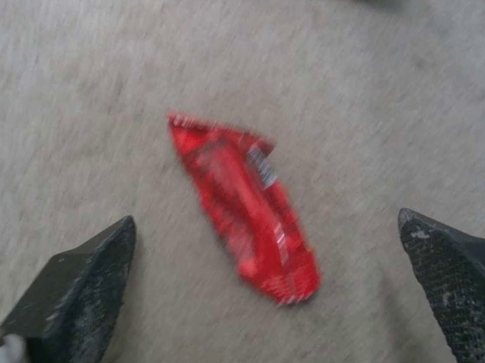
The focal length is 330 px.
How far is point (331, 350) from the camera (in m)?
0.126
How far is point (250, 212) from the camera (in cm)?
13.2
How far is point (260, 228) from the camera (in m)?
0.130
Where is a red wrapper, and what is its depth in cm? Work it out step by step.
Pixel: (246, 212)
Edges: (210, 219), (282, 186)
Size in the image = sqrt((282 - 210)^2 + (219 - 186)^2) = 79 px
Physical size ≈ 3.2 cm
Depth = focal length * physical size / size in the image = 330 * 3.2 / 79 = 13.4 cm
